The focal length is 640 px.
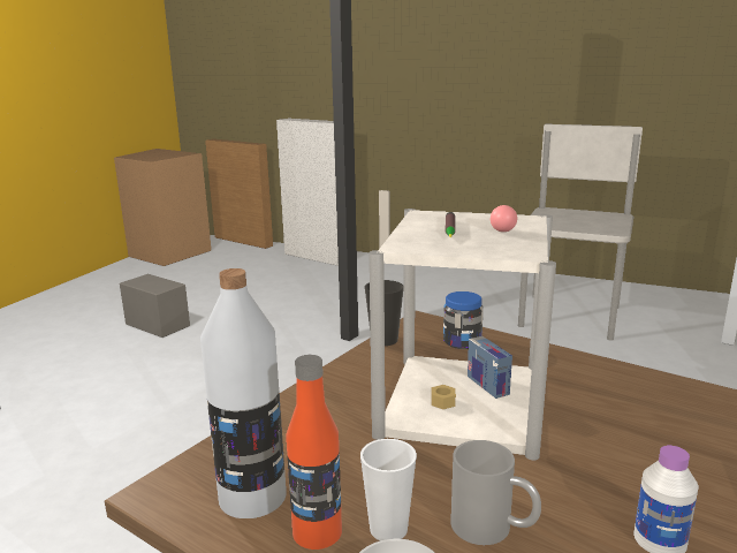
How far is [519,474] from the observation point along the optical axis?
883 mm

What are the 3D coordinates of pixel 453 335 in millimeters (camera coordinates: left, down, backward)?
(-163, 114, -1240)

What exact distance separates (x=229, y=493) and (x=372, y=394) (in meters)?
0.248

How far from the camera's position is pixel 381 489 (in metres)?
0.732

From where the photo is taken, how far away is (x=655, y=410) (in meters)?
1.029

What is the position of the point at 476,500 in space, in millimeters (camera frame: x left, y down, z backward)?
(-123, 257, -740)

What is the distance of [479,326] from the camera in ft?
4.066

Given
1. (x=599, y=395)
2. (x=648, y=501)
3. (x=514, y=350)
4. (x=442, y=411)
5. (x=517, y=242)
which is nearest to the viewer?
(x=648, y=501)

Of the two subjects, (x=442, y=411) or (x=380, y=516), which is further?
(x=442, y=411)

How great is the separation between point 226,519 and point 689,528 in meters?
0.547

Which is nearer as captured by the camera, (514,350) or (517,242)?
(517,242)

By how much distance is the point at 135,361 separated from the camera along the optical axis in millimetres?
2639

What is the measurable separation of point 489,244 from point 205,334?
0.407 metres

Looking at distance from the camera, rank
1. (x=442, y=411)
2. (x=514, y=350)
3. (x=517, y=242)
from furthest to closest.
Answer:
(x=514, y=350), (x=442, y=411), (x=517, y=242)

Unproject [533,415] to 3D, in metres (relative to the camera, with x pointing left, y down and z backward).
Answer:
(-0.228, 0.191, -0.889)

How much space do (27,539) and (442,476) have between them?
4.394 ft

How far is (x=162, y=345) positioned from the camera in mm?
2780

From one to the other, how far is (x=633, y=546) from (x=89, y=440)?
1.835 m

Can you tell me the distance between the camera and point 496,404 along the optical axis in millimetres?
1025

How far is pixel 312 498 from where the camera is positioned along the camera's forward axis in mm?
731

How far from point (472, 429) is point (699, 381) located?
1.464ft

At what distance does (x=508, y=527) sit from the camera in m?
0.769
